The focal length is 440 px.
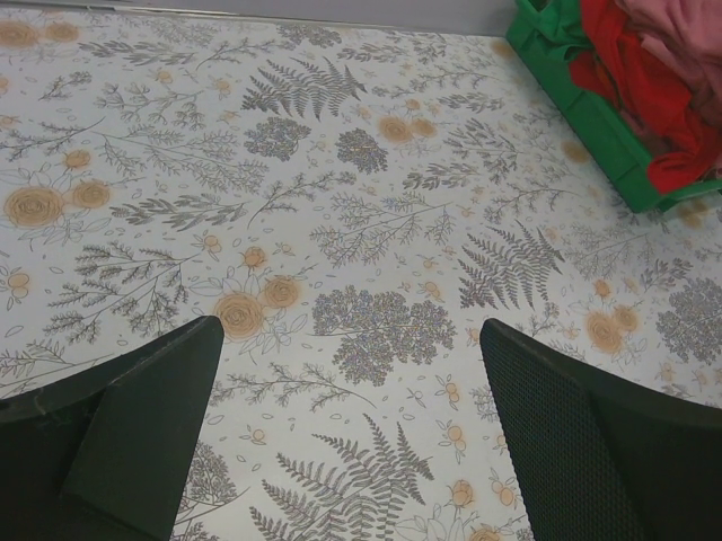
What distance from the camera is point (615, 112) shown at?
0.546 m

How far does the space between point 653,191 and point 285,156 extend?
440 millimetres

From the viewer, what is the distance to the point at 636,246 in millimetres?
535

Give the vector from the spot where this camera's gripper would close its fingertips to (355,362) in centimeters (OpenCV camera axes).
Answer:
(0.4, 5.3, 21.1)

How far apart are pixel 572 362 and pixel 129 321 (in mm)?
310

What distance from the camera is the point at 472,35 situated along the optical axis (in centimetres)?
65.6

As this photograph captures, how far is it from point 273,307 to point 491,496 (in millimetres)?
227

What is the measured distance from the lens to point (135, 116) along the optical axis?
41.3 cm

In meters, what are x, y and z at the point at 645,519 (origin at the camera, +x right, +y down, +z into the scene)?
(0.046, 0.038, 0.068)

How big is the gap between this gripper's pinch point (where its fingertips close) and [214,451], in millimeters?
205

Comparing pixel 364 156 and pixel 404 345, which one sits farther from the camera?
pixel 364 156

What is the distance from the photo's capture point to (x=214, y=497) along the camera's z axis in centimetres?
28.8

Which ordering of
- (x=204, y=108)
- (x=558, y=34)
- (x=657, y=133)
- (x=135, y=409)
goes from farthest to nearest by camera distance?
(x=558, y=34)
(x=657, y=133)
(x=204, y=108)
(x=135, y=409)

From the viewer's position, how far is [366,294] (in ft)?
1.291

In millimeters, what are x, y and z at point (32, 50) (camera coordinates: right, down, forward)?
(-304, -213, 415)

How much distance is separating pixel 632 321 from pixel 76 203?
1.805 feet

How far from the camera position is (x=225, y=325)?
1.130ft

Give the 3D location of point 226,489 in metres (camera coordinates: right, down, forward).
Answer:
(-0.084, 0.143, 0.292)

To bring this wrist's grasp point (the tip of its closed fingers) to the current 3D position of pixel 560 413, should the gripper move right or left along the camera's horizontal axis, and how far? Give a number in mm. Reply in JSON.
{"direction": "right", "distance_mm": 45}

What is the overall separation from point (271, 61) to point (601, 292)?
0.451 metres

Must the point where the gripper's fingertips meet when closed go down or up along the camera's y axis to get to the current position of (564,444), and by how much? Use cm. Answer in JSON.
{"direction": "down", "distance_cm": 1.7}

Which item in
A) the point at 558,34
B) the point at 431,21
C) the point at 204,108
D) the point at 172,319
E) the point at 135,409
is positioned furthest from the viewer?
the point at 431,21

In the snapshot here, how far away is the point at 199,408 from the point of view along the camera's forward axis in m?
0.131

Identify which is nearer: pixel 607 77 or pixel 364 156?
pixel 364 156

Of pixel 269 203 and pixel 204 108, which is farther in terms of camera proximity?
pixel 204 108

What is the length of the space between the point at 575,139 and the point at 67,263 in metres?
0.618

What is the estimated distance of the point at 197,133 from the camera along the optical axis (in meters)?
0.425
